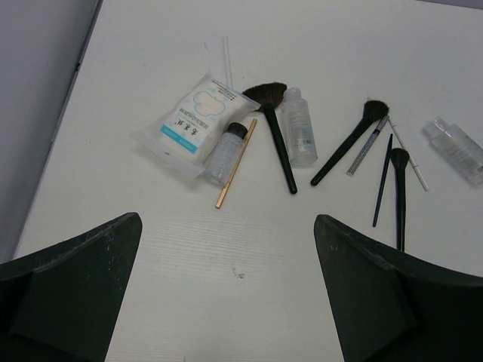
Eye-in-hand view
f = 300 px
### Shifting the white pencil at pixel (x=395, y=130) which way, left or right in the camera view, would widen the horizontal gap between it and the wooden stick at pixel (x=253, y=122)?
right

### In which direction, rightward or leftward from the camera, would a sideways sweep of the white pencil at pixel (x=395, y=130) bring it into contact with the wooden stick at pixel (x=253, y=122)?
leftward

